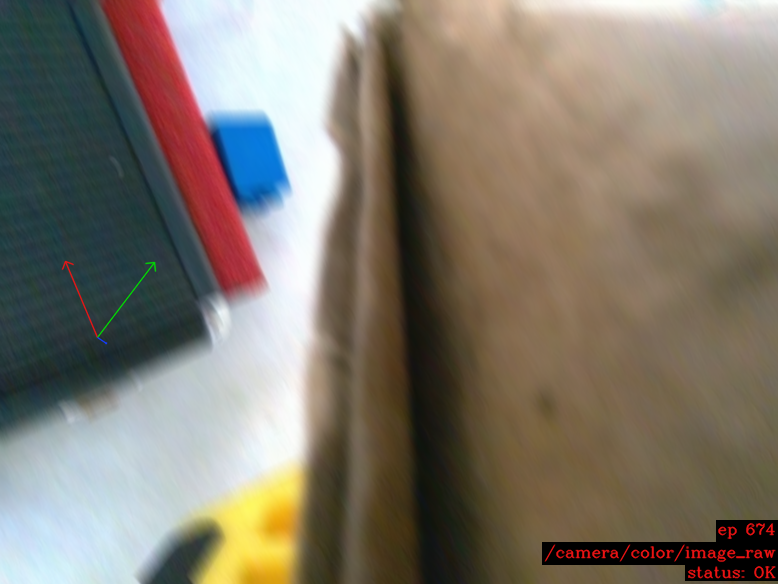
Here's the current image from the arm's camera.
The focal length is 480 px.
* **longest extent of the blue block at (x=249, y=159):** 45 mm
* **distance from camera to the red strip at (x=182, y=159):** 211 mm
